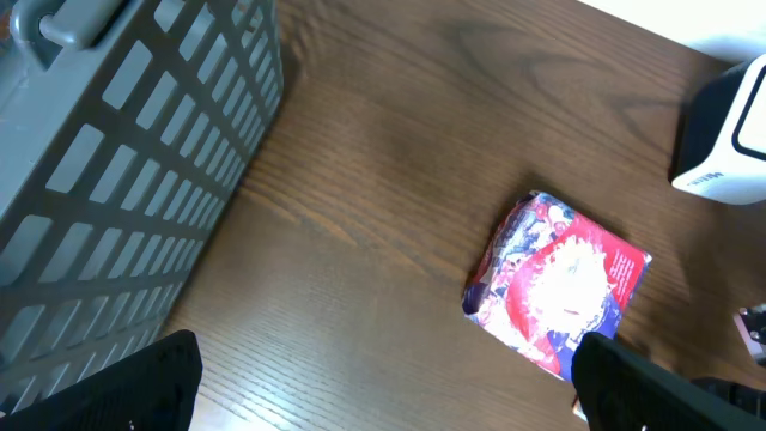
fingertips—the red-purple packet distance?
About 269 mm.
